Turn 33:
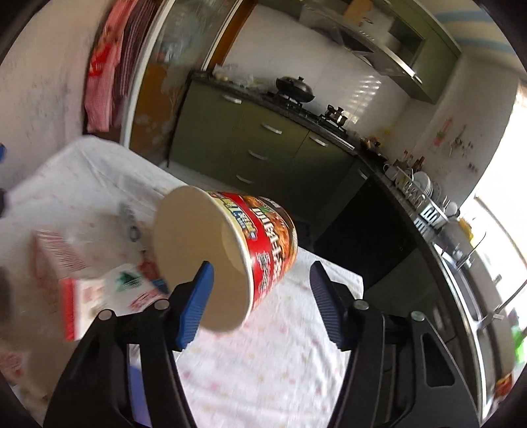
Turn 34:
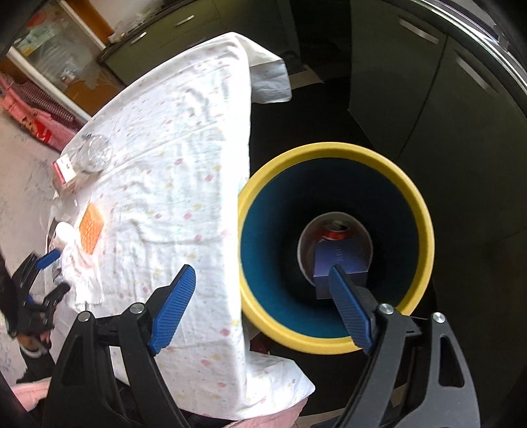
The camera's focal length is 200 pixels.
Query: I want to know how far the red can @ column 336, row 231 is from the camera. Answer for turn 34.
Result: The red can @ column 336, row 231 has a depth from the camera of 12.3 inches.
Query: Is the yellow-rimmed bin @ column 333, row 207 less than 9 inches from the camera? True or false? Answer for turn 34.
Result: False
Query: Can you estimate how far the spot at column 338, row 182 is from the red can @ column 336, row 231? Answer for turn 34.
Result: Straight-line distance, the red can @ column 336, row 231 to the spot at column 338, row 182: 3.6 inches.
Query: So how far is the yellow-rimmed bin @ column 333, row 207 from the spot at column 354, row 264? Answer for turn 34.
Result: The yellow-rimmed bin @ column 333, row 207 and the spot at column 354, row 264 are 4.2 inches apart.
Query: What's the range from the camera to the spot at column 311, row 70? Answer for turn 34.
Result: From the lens, the spot at column 311, row 70 is about 42.0 inches away.
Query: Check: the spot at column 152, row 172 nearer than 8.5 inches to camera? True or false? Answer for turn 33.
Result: False
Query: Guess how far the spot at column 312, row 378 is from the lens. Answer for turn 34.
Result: The distance from the camera to the spot at column 312, row 378 comes out to 25.0 inches.
